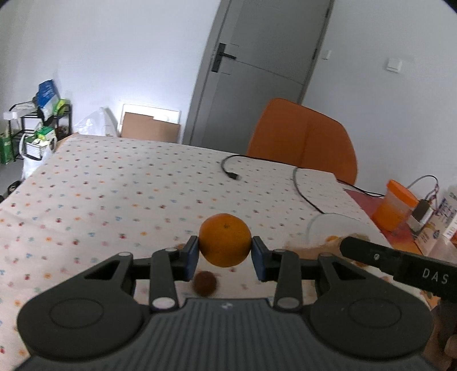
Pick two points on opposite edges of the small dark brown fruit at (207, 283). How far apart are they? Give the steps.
Physical size ≈ 2.5 cm
Opposite edges: (191, 282), (218, 285)
Size in the image = √((218 − 191)² + (285 − 282)²) = 27 px
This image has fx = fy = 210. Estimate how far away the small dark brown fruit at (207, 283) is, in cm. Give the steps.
Distance from the camera = focal length × physical size ÷ size in the image = 210 × 2.5 ÷ 27 = 19.4 cm
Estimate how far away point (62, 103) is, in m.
1.17
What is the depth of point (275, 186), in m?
0.42
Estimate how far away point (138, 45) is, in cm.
119.6
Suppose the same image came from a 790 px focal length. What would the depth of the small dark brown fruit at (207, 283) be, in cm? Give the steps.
Distance from the camera = focal length × physical size ÷ size in the image = 790 × 2.5 ÷ 27 = 73.1 cm
